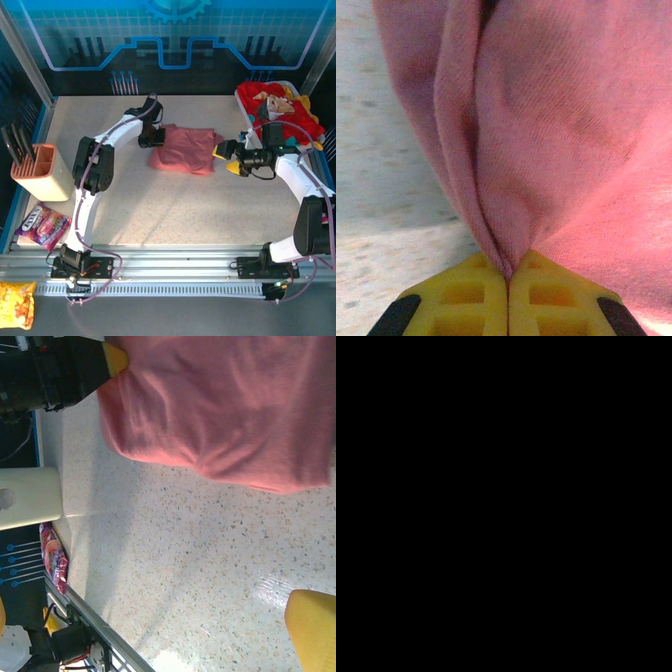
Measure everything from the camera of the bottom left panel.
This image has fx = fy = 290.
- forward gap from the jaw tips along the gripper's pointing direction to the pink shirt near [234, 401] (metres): 0.151
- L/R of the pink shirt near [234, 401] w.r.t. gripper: right
